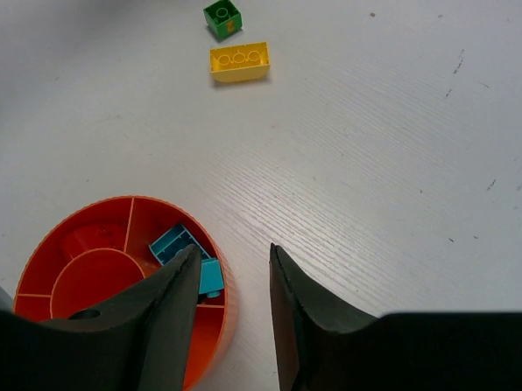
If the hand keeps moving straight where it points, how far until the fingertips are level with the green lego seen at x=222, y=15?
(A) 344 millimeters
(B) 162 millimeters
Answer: A
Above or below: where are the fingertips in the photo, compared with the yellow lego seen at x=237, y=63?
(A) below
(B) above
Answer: A
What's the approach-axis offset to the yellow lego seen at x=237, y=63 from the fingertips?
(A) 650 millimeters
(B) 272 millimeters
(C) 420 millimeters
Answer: B
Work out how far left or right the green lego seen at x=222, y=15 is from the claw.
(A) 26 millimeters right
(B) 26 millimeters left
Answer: B
